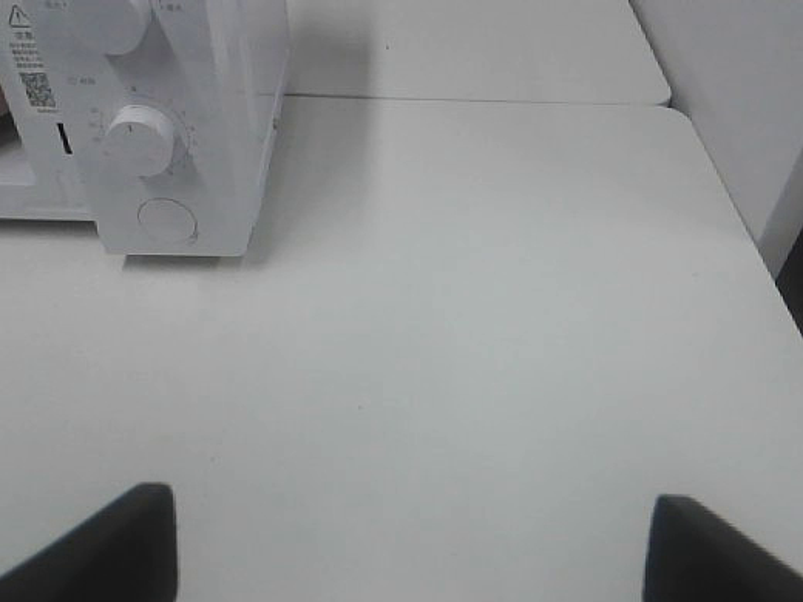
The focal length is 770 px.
**Question:** If you convert top-origin pixel y to y-up coordinates using y' = height - y, which has the smaller y', the round button seen at column 113, row 27 or the timer knob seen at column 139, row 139?
**Answer:** the timer knob

**Question:** Is a left pan the correct fix for the microwave seen at column 116, row 114 being off-centre?
**Answer:** yes

**Question:** Pulling the timer knob toward the side edge of the photo it's closest to: right or left?
**Answer:** left

**Question:** If the photo is revealed on screen with a downward wipe, which of the timer knob or the round button seen at column 113, row 27 shows up first?
**Answer:** the round button

**Question:** Which half of the picture would contain the timer knob, right or left, after a flip that keeps the top and bottom edges where they are?
**Answer:** right

